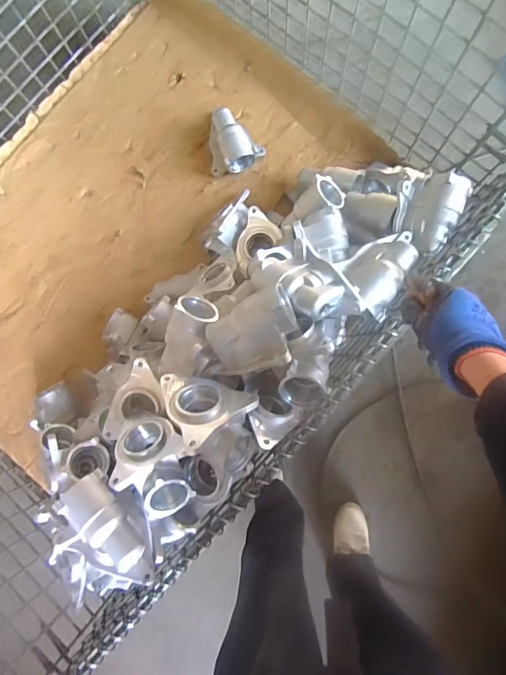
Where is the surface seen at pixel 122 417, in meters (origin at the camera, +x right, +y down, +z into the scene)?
(-0.237, 0.146, 0.818)

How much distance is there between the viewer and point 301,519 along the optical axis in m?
0.972

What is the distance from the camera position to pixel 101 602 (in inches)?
35.33

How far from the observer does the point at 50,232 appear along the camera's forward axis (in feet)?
3.617

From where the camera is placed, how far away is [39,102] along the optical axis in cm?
110.1

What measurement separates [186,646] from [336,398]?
959 millimetres

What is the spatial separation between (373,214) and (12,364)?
34.97 inches

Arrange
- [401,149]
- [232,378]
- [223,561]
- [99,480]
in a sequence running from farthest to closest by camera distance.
[223,561] > [401,149] > [232,378] > [99,480]

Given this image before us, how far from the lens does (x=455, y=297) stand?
1.586ft

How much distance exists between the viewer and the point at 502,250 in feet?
4.102

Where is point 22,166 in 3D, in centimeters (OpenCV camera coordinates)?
(-58.8, -43.4, 114.1)

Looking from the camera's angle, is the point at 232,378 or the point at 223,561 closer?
the point at 232,378

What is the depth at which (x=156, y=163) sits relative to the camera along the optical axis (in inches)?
44.08

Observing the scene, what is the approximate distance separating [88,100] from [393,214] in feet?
2.716

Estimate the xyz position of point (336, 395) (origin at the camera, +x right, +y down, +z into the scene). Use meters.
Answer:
(0.128, 0.089, 0.688)

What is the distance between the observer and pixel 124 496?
2.350 feet

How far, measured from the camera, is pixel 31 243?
43.46 inches

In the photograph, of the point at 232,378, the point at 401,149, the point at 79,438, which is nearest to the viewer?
the point at 232,378

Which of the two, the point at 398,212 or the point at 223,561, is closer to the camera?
the point at 398,212

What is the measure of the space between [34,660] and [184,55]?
4.244ft

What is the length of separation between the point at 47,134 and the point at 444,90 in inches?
36.63

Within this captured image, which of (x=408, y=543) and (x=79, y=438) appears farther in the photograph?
(x=408, y=543)

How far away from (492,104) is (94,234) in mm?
874
